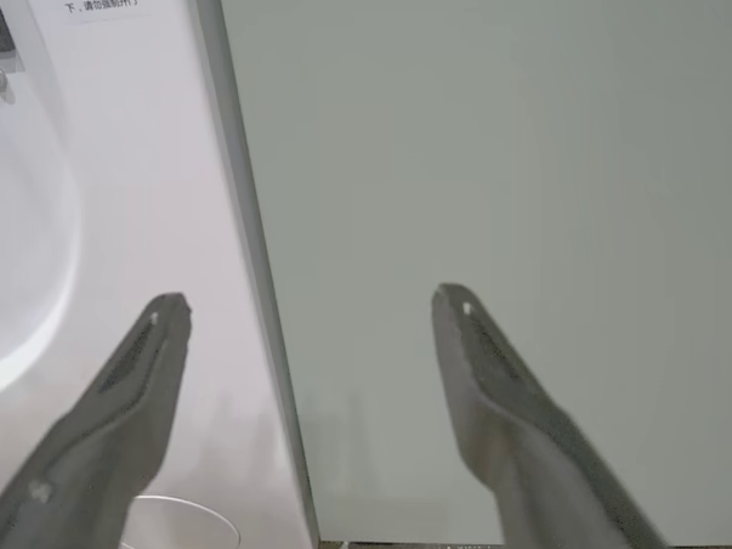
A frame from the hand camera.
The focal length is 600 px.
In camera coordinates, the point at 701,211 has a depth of 279 mm.
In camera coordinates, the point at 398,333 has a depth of 326 mm.
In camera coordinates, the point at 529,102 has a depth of 242 mm.
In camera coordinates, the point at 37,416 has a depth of 380 mm.
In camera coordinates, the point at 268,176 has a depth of 262 mm.
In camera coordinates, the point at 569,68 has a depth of 233 mm.
